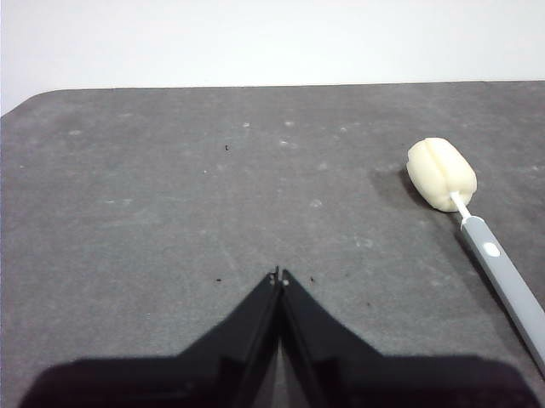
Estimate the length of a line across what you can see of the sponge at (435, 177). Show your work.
True span ~ 5.2 cm
Opposite edges: (418, 190), (463, 157)
Span in pixels = sqrt((463 - 418)**2 + (190 - 157)**2) = 56 px
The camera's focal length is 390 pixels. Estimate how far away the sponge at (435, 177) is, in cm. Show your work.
Depth = focal length * true span / span in pixels = 390 * 5.2 / 56 = 36.2 cm
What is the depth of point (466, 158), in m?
0.484
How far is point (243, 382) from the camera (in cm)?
7.3
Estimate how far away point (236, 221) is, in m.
0.362
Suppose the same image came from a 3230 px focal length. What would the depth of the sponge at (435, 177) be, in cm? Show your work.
Depth = focal length * true span / span in pixels = 3230 * 5.2 / 56 = 299.9 cm
